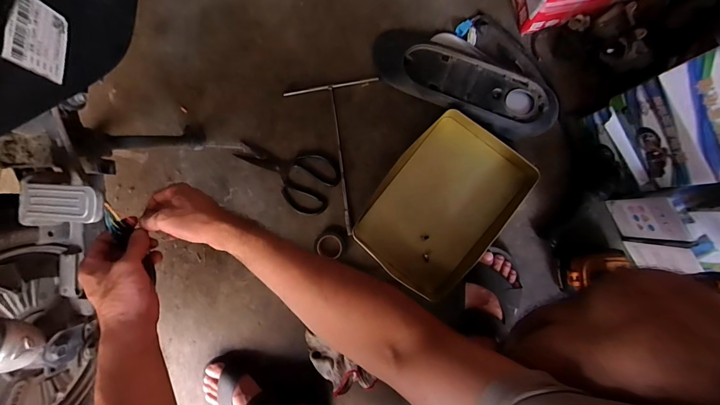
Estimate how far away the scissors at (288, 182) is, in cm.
67.1
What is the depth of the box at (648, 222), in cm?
55.5
